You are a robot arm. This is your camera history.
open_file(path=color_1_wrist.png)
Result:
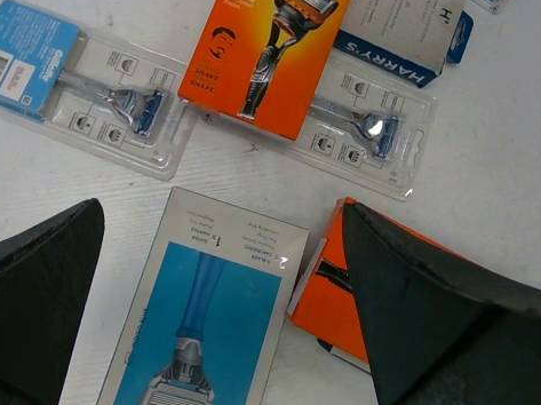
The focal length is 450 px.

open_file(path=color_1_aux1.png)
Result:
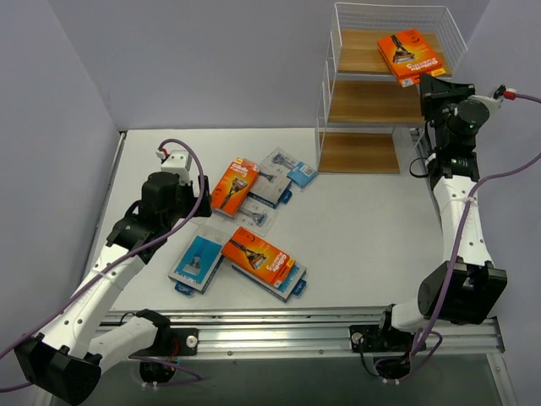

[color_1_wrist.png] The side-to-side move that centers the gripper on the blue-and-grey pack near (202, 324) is 2 cm left.
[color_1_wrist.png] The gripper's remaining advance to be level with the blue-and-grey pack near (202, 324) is 3 cm.
